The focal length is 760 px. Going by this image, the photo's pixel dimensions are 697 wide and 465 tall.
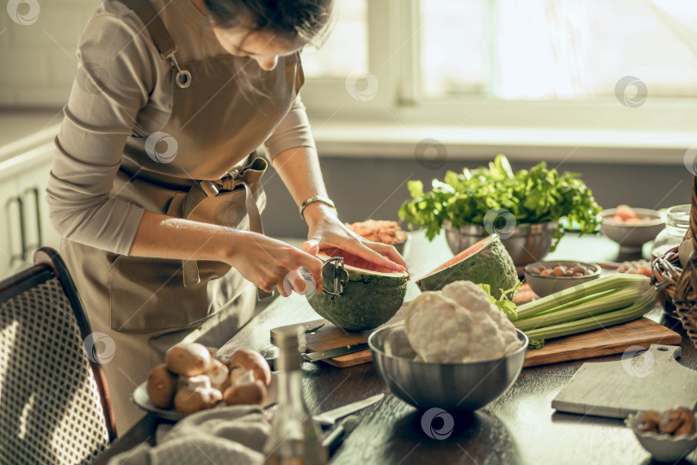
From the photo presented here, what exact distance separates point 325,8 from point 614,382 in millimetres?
746

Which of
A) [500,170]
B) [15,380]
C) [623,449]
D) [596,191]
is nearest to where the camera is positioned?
[623,449]

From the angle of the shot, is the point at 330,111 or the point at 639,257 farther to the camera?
the point at 330,111

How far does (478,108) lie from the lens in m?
3.45

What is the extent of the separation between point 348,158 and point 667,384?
2.26 metres

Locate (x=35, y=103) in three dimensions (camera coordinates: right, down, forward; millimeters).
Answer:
(-1438, -591, 3496)

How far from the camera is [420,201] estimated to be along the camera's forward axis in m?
1.91

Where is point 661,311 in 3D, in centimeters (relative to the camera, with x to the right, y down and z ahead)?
(65, 16, 158)

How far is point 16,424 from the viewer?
3.91 feet

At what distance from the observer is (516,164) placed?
317cm

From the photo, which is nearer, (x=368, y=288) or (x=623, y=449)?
(x=623, y=449)

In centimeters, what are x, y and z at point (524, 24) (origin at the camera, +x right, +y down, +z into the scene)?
(77, -91, 333)

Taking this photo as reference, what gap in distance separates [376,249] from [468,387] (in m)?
0.55

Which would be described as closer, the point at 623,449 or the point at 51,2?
the point at 623,449

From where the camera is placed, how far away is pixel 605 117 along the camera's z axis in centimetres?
331

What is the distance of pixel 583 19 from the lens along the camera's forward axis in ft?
10.7

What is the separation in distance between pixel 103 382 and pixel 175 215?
1.39ft

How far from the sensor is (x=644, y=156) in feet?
9.82

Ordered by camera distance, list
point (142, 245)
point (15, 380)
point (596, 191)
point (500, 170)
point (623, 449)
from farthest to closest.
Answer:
point (596, 191) → point (500, 170) → point (142, 245) → point (15, 380) → point (623, 449)

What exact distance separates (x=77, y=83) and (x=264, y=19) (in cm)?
37

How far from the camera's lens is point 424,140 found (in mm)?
3221

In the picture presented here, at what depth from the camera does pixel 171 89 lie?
1.45 m

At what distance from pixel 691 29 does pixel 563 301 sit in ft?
7.18
